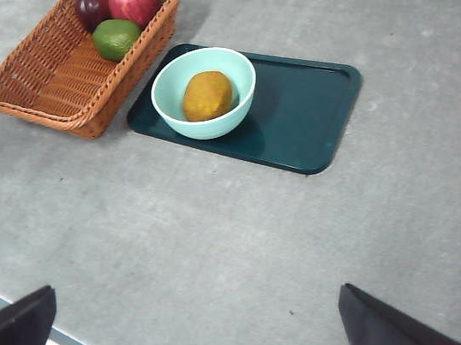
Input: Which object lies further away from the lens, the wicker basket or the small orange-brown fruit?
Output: My answer is the wicker basket.
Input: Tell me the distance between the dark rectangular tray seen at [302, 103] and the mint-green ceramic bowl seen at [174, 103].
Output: My estimate is 15.5 centimeters.
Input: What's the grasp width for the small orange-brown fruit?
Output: roughly 5.7 centimeters
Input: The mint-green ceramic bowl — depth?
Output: Approximately 47.8 centimeters.
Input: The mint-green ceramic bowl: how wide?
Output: It's about 12.0 centimeters across.
